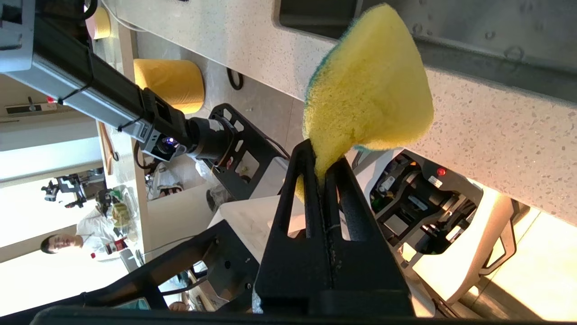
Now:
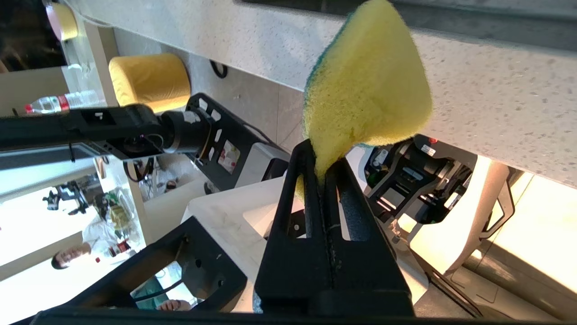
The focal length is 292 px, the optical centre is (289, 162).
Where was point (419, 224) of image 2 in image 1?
[419, 253]
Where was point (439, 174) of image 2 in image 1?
[443, 206]
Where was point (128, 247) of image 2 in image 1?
[124, 246]
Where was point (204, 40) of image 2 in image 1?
[239, 55]
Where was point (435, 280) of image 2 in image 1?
[441, 307]
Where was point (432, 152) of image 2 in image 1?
[438, 184]
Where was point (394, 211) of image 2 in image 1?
[398, 237]
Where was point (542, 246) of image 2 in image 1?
[540, 289]
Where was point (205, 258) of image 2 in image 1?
[235, 261]
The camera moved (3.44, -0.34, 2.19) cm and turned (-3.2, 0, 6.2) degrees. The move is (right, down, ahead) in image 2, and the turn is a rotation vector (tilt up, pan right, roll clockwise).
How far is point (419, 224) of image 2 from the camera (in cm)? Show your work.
In image 1: (419, 253)
Lens distortion: small
Without the rotation = (419, 253) rotated by (3.2, 0, -6.2) degrees = (425, 221)
Disparity in x = 425 - 419 = 6 px, too small to triangulate
Depth ≈ 108.5 cm
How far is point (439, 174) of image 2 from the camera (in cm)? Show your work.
In image 1: (443, 206)
Lens distortion: small
Without the rotation = (443, 206) rotated by (3.2, 0, -6.2) degrees = (445, 173)
Disparity in x = 445 - 439 = 6 px, too small to triangulate
Depth ≈ 99.3 cm
